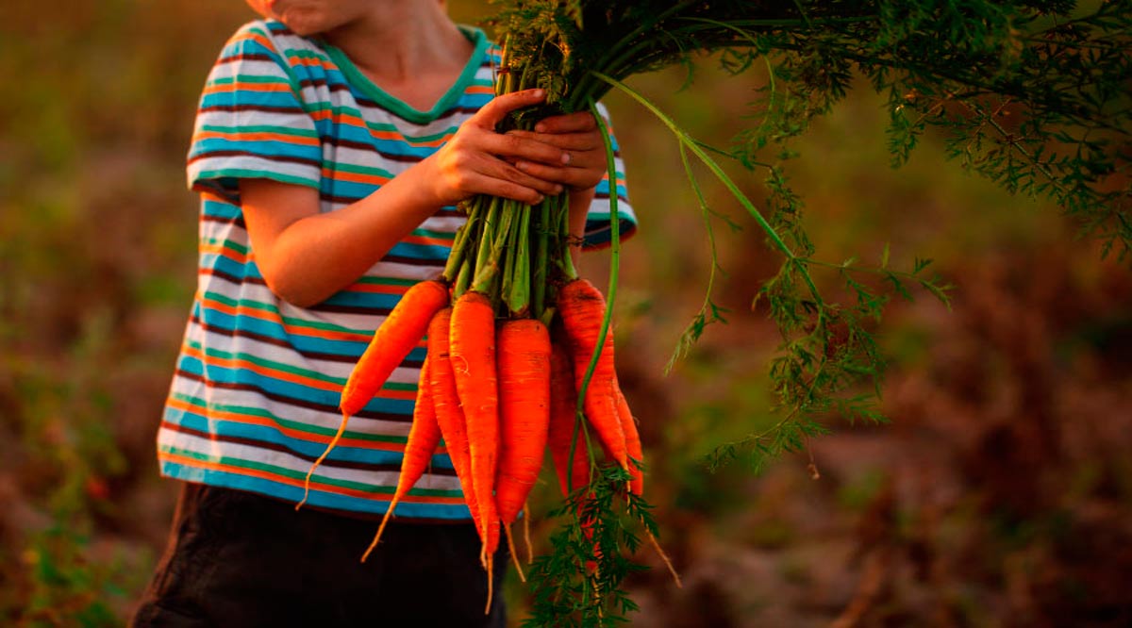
nearest to cam (the striped t-shirt|pixel 1106,74) - Pixel 1106,74
estimated 3D distance, pixel 1106,74 to the bunch of carrots @ 503,364 - 54 centimeters
the bunch of carrots depth from viewpoint - 125 centimeters
the orange carrot @ 477,394 depth from viewpoint - 127 centimeters
